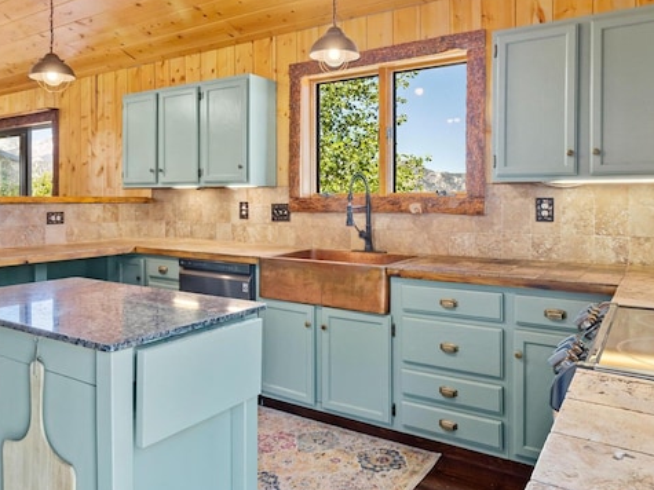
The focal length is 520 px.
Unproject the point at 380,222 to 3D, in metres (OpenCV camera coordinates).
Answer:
(0.35, -0.15, 3.38)

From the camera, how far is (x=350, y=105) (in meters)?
3.59

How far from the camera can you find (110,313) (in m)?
1.63

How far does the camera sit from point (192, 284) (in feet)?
11.2

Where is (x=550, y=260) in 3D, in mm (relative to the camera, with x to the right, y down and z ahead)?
(1201, 83, 2817)

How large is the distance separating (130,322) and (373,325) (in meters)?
1.51

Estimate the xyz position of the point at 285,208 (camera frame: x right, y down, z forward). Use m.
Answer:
(-0.30, -0.27, 3.77)

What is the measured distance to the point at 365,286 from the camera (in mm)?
2733

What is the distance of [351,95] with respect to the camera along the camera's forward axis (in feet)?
11.7

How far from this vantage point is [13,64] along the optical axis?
463cm

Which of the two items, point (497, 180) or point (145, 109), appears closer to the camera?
point (497, 180)

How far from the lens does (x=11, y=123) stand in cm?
552

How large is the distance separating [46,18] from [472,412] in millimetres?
3928

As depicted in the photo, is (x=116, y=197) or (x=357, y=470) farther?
(x=116, y=197)

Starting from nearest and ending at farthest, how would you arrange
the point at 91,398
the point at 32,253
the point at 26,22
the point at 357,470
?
the point at 91,398 → the point at 357,470 → the point at 32,253 → the point at 26,22

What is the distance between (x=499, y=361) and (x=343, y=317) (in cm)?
82

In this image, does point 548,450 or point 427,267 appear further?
point 427,267

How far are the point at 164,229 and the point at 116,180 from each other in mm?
734

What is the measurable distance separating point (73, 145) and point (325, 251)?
3.03m

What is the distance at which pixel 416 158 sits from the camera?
3.35m

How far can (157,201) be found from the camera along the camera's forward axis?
14.8 feet

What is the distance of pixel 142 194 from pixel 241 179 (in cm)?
147

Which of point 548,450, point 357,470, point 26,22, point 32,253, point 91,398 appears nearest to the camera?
point 548,450
